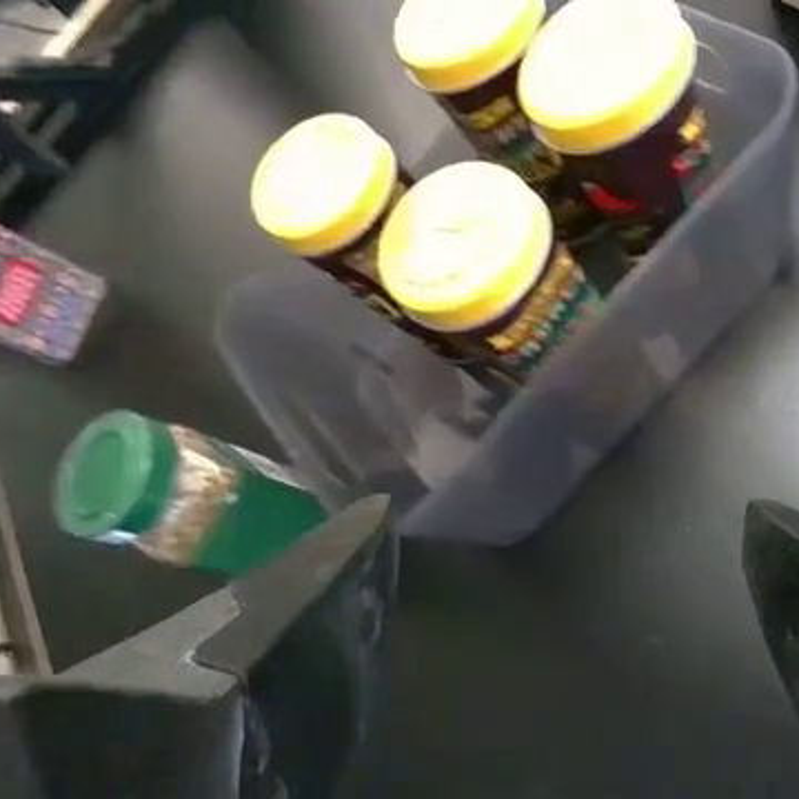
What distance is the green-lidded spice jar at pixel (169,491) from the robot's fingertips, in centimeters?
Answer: 18.3 centimeters
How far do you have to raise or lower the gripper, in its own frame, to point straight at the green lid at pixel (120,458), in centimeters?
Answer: down 4.7 centimeters
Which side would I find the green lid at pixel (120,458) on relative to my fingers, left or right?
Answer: left
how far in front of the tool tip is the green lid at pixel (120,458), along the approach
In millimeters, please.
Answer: 123 millimeters
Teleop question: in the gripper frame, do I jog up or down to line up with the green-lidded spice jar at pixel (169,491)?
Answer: down
